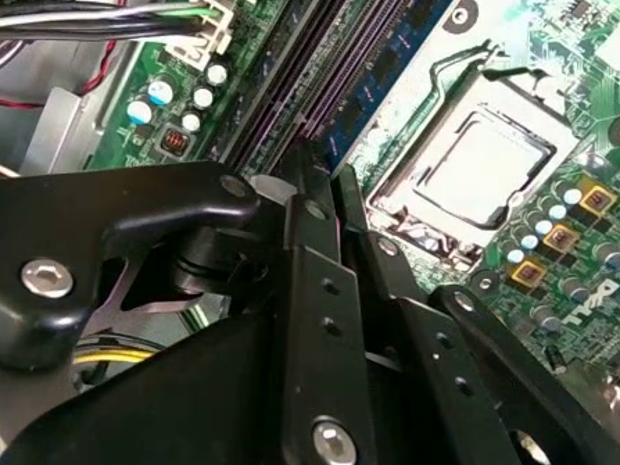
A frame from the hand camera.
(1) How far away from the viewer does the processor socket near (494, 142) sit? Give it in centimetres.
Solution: 18.4
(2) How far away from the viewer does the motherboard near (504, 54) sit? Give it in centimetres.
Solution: 17.3
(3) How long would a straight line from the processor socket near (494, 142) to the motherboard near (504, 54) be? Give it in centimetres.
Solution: 2.8
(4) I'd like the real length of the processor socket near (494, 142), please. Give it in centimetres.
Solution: 7.1
